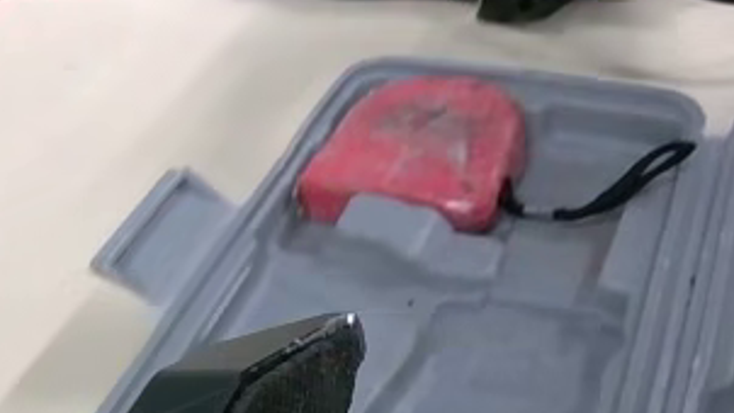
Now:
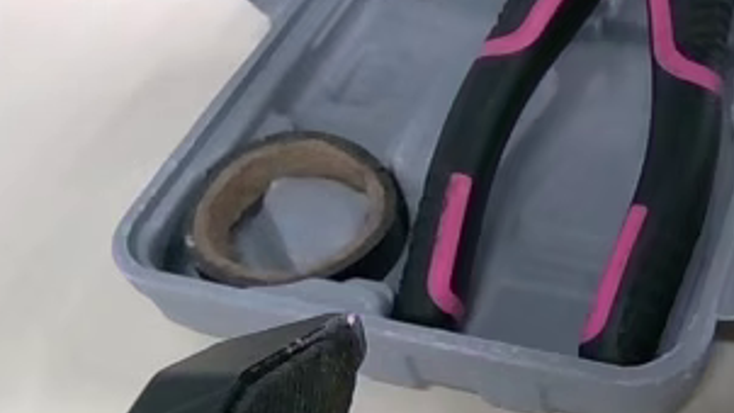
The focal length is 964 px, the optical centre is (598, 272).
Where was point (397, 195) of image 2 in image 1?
out of view
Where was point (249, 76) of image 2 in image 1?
[137, 374]
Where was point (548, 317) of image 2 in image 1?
out of view
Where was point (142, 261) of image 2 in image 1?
out of view
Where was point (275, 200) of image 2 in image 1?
out of view
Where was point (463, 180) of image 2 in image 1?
out of view
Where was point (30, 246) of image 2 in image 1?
out of view
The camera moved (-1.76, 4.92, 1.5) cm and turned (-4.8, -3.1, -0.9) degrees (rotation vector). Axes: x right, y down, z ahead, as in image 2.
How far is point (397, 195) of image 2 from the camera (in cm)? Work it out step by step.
Same point in image 1: out of view, so can't triangulate
Depth ~ 20.4 cm
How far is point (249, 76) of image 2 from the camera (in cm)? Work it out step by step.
Same point in image 1: (137, 374)
Lens distortion: small
Without the rotation = (137, 374) rotated by (4.8, 3.1, 0.9) degrees = (201, 285)
Parallax in y = 285 - 76 = 209 px
Pixels from centre = 285 - 272 = 13 px
Depth = (focal length * move down - pixels from centre * move ahead) / parallax = (964 * 4.92 - 13 * 1.5) / 209 = (4742.88 - 19.5) / 209 = 4723.38 / 209 = 22.6 cm
